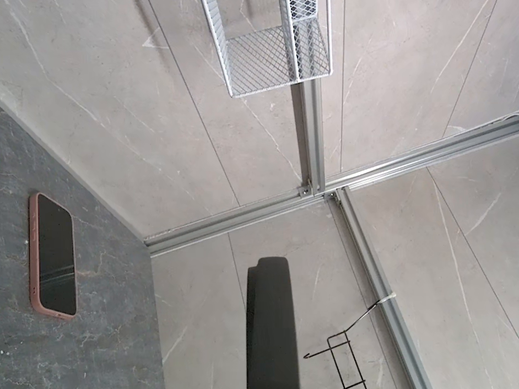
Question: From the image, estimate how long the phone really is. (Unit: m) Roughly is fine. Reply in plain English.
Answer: 0.15 metres, roughly.

